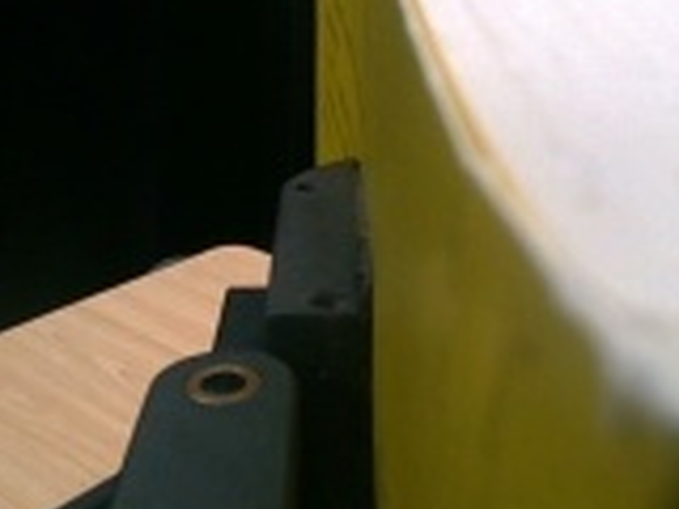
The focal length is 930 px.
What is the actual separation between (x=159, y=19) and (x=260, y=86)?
0.764 feet

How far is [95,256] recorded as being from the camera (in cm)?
166.8

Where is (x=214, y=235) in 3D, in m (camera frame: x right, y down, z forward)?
(-0.253, -0.041, 1.886)

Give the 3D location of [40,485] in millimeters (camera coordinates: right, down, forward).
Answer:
(-158, 122, 502)

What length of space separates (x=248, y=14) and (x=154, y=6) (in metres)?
0.184

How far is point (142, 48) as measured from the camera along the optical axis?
62.87 inches

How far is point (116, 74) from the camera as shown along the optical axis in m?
1.570

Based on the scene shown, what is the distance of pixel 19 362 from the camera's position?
24.40 inches

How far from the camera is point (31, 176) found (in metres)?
1.499

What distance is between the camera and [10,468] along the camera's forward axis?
51.5cm

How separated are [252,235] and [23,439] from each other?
1.318 meters

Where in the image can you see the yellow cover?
(405,371)

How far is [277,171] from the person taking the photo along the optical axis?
1769mm

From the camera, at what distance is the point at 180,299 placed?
71.3cm
